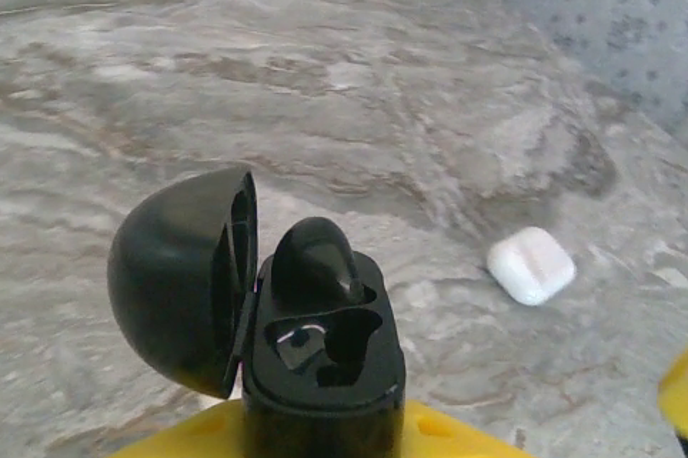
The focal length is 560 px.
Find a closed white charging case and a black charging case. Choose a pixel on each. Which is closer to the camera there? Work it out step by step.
Closed white charging case: at (531, 266), depth ≈ 34.6 cm
Black charging case: at (320, 378), depth ≈ 7.0 cm
Compare the depths: 7.0 < 34.6
Answer: black charging case
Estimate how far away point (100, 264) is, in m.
0.26
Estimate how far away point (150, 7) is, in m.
0.41
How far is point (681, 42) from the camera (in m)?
0.63
